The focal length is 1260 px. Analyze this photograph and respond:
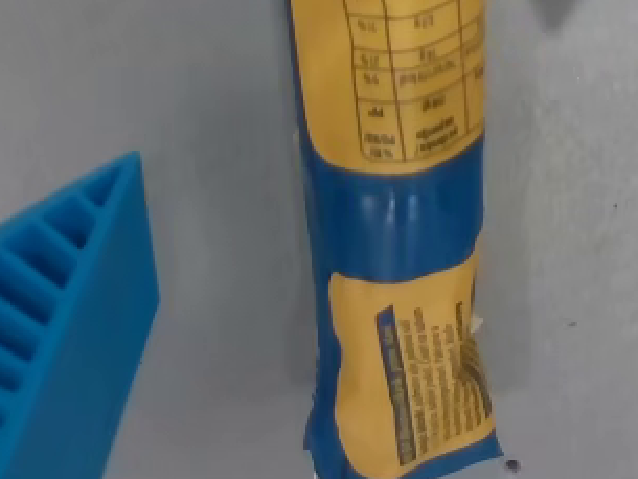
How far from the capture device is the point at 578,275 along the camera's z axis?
260mm

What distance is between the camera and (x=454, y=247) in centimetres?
22.3

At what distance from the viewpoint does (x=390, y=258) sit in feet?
0.726

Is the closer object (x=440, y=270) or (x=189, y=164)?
(x=440, y=270)

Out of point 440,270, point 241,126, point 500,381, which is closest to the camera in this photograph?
point 440,270

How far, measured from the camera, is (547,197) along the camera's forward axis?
0.251 meters

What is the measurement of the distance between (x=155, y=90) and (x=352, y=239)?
0.166ft

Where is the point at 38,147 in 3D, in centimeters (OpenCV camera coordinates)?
(-5.4, -1.8, 25.0)

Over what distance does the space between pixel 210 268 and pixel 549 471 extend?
0.091 metres

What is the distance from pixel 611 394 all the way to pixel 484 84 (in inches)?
3.64

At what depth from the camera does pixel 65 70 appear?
0.241m

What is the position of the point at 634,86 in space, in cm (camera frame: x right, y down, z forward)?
(6.0, -2.9, 23.8)

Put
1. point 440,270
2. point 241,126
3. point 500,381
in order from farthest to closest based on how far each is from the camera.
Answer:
point 500,381, point 241,126, point 440,270

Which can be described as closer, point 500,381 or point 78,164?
point 78,164

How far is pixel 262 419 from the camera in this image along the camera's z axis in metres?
0.282

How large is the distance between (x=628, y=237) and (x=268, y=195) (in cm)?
7.4

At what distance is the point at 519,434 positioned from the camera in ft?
0.925

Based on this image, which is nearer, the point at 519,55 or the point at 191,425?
the point at 519,55

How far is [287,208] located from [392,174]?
1.86 inches

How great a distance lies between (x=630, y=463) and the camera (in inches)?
11.21

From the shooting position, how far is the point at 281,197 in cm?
25.3

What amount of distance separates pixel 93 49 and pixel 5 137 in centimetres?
2.6

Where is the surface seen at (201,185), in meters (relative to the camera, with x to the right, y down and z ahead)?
(-0.023, -0.011, 0.252)
